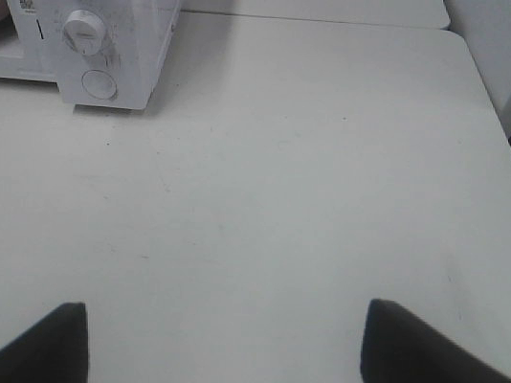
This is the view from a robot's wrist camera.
How wide should I open the fingers to get around the round button at column 99, row 83? Roughly is fine. Write numbers in words.

three centimetres

